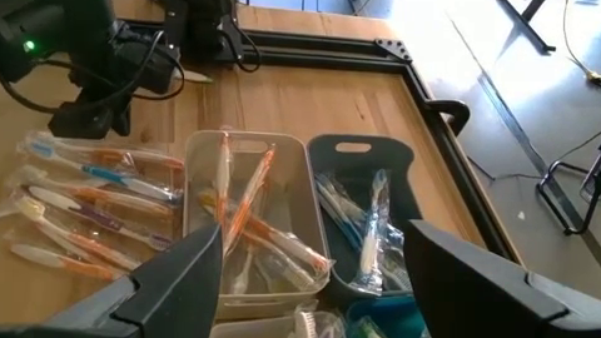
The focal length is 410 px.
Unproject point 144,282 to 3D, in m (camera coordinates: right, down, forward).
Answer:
(-0.027, 0.020, 0.069)

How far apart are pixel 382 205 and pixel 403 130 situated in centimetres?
22.0

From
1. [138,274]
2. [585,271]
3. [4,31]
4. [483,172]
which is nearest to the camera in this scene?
[138,274]

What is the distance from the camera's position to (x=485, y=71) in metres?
2.50

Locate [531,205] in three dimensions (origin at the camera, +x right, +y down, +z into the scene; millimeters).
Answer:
(1028, 165, 1843)

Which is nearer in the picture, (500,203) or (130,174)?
(130,174)

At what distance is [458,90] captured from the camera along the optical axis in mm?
2313

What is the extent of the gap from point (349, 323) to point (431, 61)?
2.32 m

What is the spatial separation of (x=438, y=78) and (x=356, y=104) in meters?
1.85

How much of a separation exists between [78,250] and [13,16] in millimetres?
228

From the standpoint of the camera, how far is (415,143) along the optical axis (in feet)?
2.13

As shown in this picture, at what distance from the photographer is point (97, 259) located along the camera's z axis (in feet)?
1.34

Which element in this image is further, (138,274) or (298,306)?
(298,306)

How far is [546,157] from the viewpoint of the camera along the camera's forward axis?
2.10 m

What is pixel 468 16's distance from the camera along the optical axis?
290.1cm

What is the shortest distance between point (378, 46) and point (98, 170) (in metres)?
0.55

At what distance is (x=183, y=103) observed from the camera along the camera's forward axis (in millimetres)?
588

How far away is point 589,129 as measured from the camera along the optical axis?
2344 millimetres

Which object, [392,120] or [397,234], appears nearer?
[397,234]

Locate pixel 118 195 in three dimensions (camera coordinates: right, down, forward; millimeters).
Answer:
(-210, 31, 456)

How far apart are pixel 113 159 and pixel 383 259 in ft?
1.13

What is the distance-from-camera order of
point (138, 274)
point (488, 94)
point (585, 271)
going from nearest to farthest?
point (138, 274), point (585, 271), point (488, 94)

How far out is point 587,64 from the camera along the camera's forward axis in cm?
282.0
